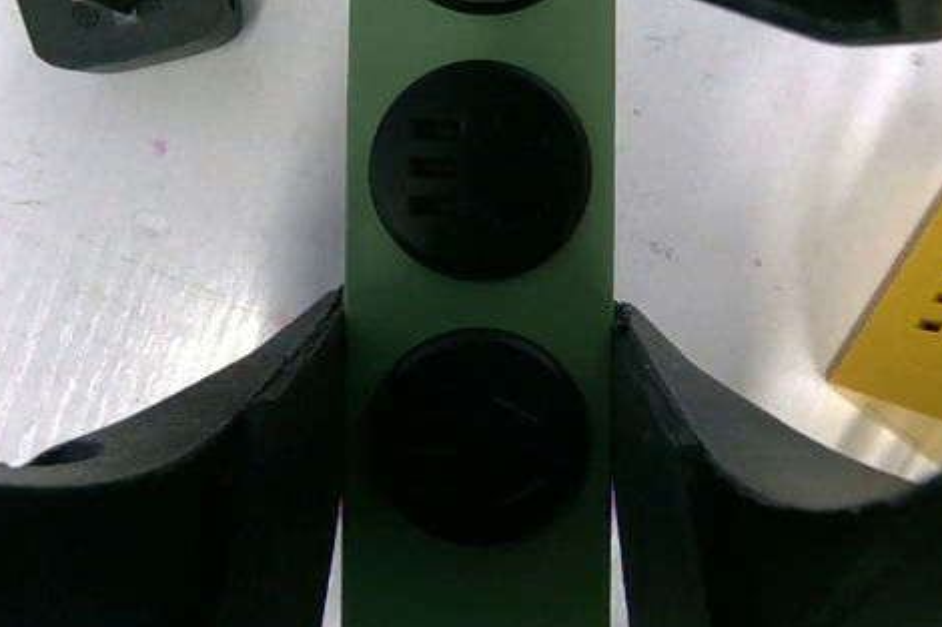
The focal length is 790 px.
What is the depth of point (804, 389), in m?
0.171
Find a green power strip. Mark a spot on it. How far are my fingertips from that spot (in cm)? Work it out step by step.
Where the fingertips would meet: at (487, 316), depth ≈ 14.9 cm
Green power strip: at (506, 619), depth ≈ 13.1 cm
Forward = object depth − fingertip depth = 13.1 − 14.9 = -1.8 cm
Right of the fingertips ≈ 0.4 cm
Down from the fingertips ≈ 4.9 cm
Total distance = √(forward² + right² + down²) = √((-1.8)² + 0.4² + 4.9²) = 5.2 cm
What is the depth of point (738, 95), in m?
0.171
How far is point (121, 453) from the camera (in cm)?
7.5
